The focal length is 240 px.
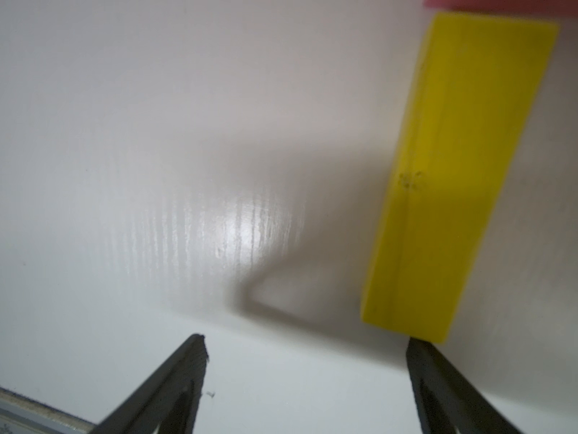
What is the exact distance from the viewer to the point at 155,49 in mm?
90

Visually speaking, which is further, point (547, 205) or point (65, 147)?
point (65, 147)

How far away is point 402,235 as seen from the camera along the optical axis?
7.5 cm

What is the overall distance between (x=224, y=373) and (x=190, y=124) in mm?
110

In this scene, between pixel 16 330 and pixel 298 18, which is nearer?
pixel 298 18

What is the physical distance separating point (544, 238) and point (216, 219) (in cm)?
12.1

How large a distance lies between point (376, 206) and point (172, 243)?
8.8cm

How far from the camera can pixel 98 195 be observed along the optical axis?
0.364ft

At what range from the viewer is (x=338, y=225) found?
0.092m

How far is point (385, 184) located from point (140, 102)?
9.7 centimetres

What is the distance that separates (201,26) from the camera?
0.276ft

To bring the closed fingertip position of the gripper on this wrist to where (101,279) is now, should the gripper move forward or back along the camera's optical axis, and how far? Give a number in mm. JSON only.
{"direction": "forward", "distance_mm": 28}

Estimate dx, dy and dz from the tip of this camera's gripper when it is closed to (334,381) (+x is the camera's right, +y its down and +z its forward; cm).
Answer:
(1.5, 2.0, 1.4)

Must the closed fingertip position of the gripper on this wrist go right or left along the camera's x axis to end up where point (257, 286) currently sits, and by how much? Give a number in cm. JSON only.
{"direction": "left", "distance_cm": 2.0}

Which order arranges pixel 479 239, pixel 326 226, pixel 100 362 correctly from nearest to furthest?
pixel 479 239 < pixel 326 226 < pixel 100 362

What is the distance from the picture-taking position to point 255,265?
0.105 metres

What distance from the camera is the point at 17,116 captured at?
11.0 cm

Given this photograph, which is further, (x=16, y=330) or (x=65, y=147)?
(x=16, y=330)

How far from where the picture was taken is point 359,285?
96 millimetres

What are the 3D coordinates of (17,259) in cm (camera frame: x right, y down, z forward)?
(-13.8, 2.0, 13.2)

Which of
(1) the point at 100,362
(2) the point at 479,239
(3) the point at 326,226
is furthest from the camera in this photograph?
(1) the point at 100,362

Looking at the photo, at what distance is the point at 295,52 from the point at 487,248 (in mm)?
92

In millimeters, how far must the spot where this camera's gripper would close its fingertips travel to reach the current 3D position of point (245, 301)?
33

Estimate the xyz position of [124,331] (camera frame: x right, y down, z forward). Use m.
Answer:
(-0.084, 0.055, 0.130)

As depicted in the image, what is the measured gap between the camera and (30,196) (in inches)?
4.70

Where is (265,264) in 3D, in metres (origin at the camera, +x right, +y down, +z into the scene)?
(-0.010, 0.019, 0.104)

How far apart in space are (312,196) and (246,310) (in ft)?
0.191
